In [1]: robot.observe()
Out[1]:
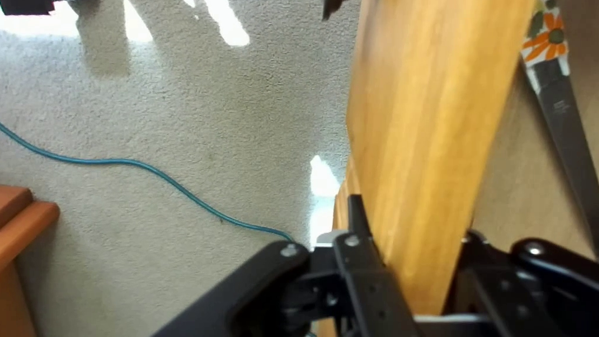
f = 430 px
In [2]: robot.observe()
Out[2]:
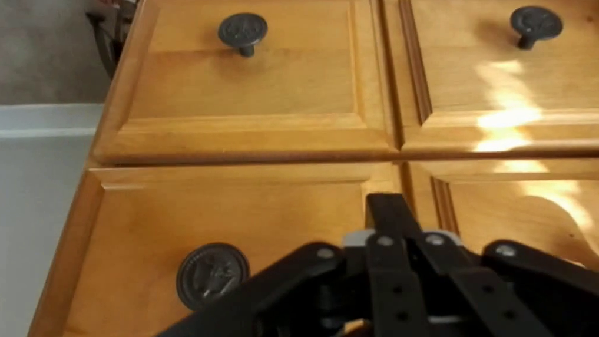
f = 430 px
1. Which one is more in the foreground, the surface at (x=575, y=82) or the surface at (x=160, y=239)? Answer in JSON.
{"value": "surface at (x=160, y=239)"}
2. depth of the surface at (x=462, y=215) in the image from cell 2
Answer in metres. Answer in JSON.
{"value_m": 0.212}
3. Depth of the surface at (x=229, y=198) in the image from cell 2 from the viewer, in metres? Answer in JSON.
{"value_m": 0.223}
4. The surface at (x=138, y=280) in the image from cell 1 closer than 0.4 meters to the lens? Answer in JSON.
{"value": false}
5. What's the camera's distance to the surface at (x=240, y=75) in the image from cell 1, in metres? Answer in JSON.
{"value_m": 0.789}
